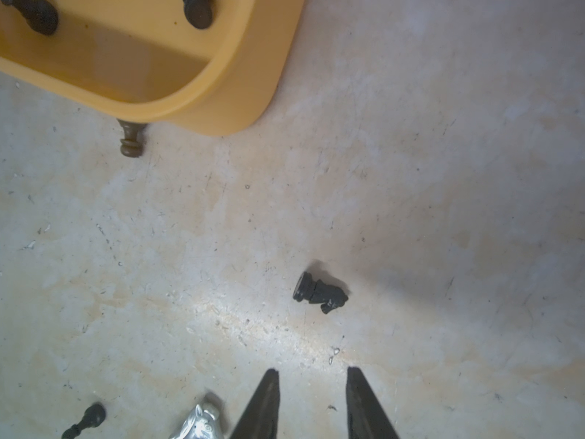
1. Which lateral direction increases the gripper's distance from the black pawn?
Right.
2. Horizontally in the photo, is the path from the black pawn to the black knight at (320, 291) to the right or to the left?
Right.
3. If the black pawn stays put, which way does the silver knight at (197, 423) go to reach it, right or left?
Left.
